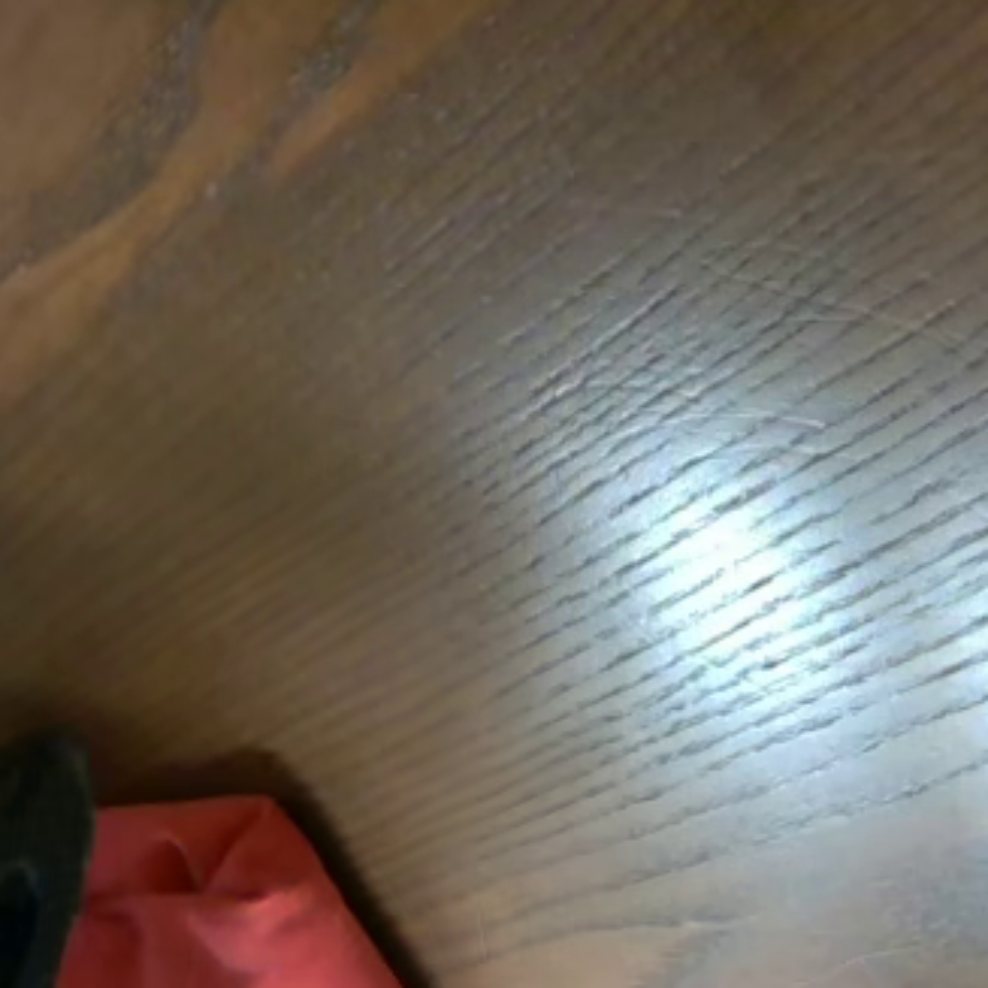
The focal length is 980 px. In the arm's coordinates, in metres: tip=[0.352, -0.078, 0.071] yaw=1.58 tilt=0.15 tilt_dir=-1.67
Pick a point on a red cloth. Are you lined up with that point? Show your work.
Red cloth: pixel (216, 910)
Spot straight below the gripper: (641, 453)
Gap right in the image ≈ -0.089 m
Gap up in the image ≈ -0.111 m
Image right, in the arm's axes = (cos(yaw), sin(yaw)) = (cos(1.58), sin(1.58)) = (-0.009, 1.000)
Image up, in the arm's axes = (-sin(yaw), cos(yaw)) = (-1.000, -0.009)
Move = gap right × image right + gap up × image up = -0.089 × (-0.009, 1.000) + (-0.111) × (-1.000, -0.009) = (0.112, -0.088) m
Target = tip + move = (0.352, -0.078) + (0.112, -0.088) = (0.464, -0.166) m
Distance to move = √(0.112² + (-0.088)²) = 0.142 m
Lined up (within 0.02 m)? 0.142 ≥ 0.02, so no
